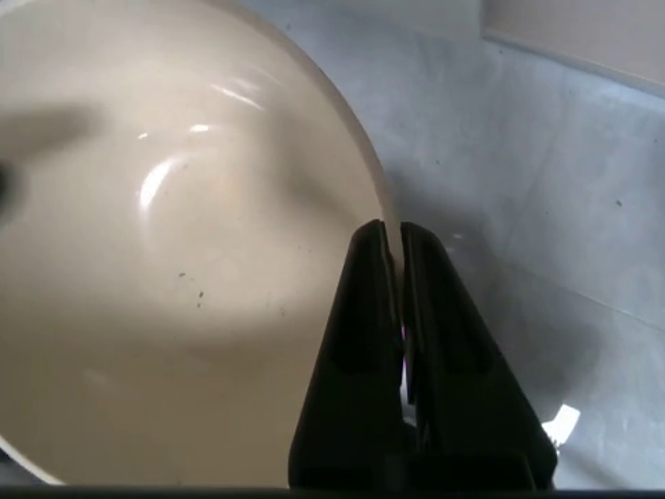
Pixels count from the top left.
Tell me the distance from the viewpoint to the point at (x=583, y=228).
I'd estimate 0.596 m.
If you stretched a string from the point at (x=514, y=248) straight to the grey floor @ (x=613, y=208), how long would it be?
Best guess: 0.137 m.
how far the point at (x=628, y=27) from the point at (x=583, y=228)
0.253 m
